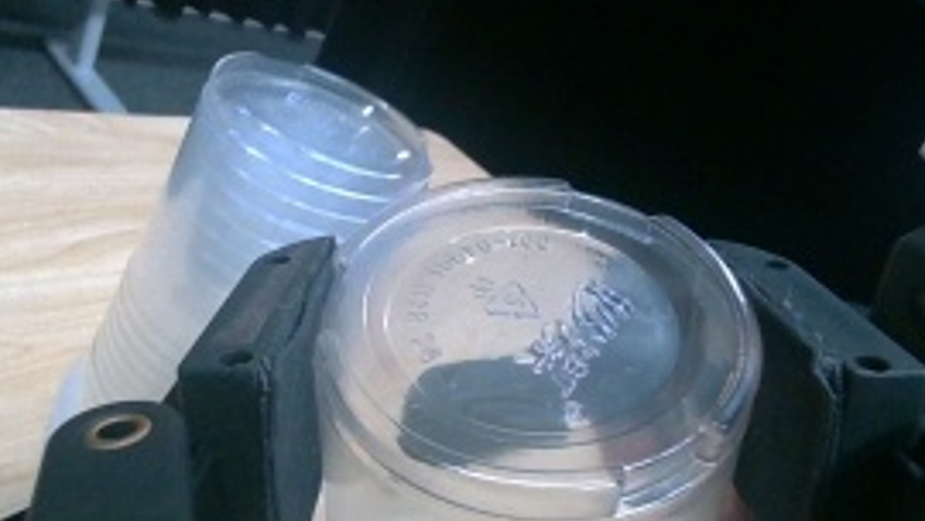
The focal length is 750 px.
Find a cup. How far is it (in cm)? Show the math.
Location: (543, 344)
Edges: (322, 430), (737, 435)
Size in pixels = sqrt((737 - 322)**2 + (435 - 430)**2) = 415 px
Physical size ~ 4.5 cm
Distance from the camera = focal length * physical size / size in pixels = 750 * 4.5 / 415 = 8.1 cm
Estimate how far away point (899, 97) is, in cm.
106.1
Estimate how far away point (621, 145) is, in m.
1.293
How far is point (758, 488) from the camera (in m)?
0.088
